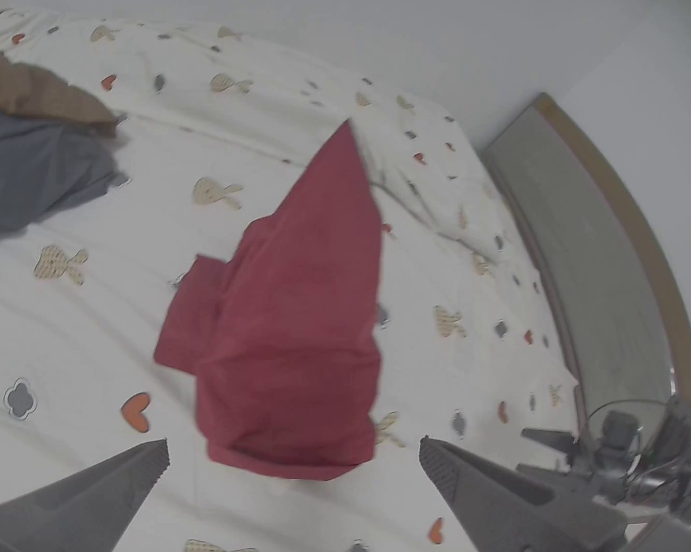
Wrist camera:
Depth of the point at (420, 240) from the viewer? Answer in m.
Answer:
about 0.573m
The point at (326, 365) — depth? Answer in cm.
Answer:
about 25.5cm
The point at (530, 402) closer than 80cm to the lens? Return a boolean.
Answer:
true
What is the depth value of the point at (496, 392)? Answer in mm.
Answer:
about 486mm
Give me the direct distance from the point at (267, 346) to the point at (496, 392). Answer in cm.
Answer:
about 49.1cm
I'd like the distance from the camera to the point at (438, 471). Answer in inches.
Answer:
about 3.0in
